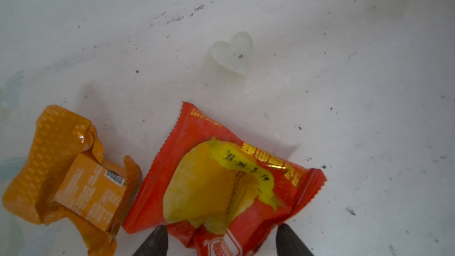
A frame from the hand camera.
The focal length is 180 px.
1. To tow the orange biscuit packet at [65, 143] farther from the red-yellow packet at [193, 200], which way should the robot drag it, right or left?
left
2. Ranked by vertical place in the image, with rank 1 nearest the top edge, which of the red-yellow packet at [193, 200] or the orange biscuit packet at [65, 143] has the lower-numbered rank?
the orange biscuit packet
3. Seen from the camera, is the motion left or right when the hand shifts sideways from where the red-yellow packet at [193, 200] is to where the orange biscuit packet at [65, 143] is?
left
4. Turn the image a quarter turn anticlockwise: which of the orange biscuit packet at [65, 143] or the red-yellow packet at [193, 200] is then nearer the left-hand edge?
the orange biscuit packet
